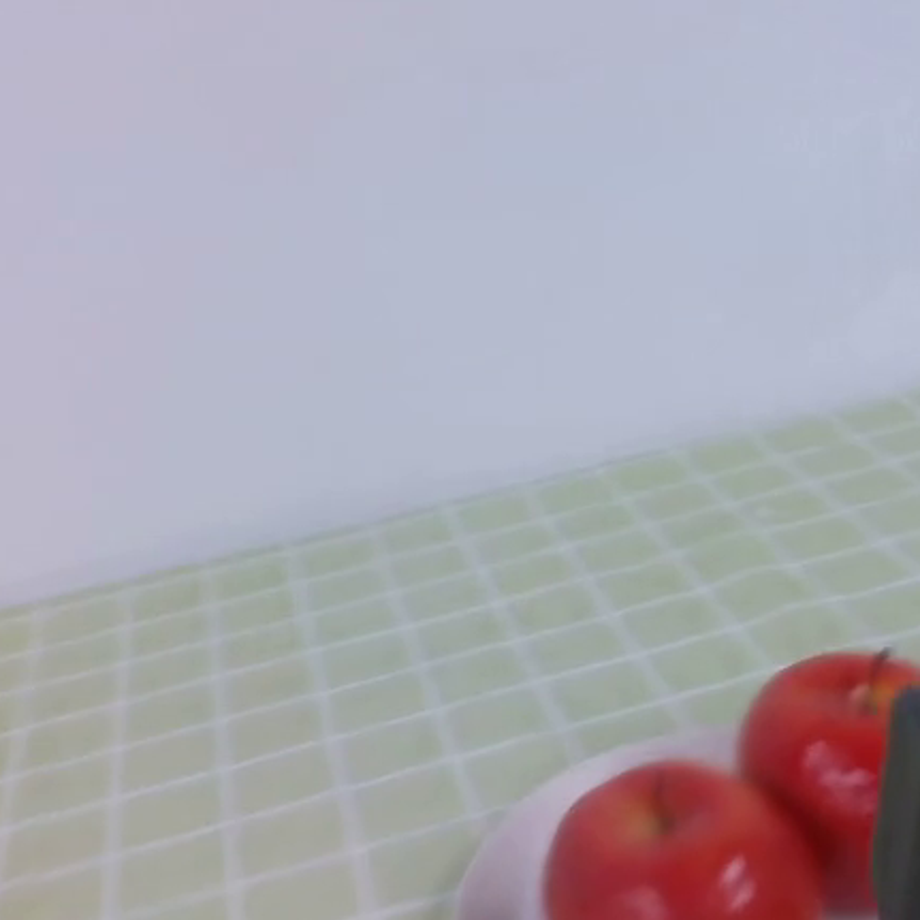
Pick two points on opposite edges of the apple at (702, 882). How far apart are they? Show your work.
Physical size ≈ 7.7 cm
Endpoints: (545, 882), (820, 882)
Apparent size = 820 − 545 = 275 px
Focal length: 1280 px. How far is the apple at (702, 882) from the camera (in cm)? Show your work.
Depth = focal length × physical size ÷ apparent size = 1280 × 7.7 ÷ 275 = 35.8 cm
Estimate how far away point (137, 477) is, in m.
0.717
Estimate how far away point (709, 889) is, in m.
0.343
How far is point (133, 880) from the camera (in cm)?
50.8
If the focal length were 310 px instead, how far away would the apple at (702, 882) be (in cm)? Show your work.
Depth = focal length × physical size ÷ apparent size = 310 × 7.7 ÷ 275 = 8.7 cm
